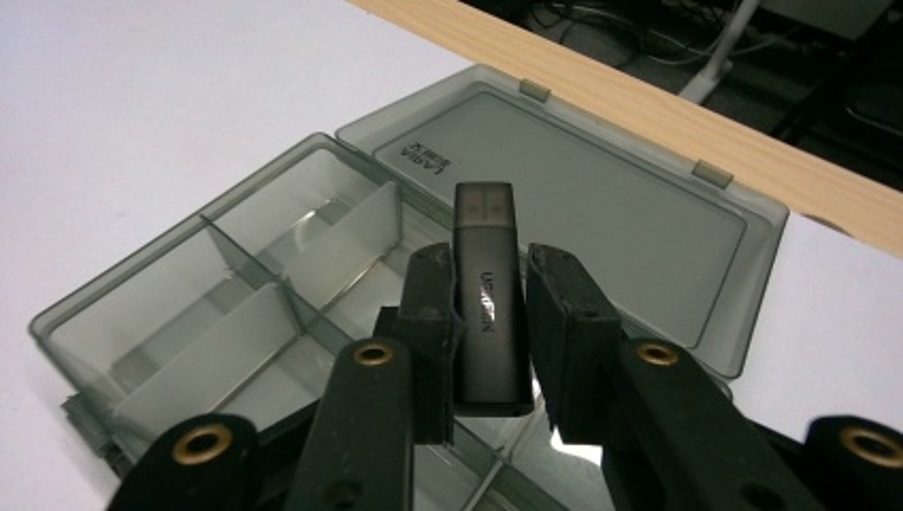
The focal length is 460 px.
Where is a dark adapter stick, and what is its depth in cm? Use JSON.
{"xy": [493, 380], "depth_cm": 8.4}
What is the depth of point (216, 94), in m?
0.290
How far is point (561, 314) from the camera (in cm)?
7.4
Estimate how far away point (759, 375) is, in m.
0.196
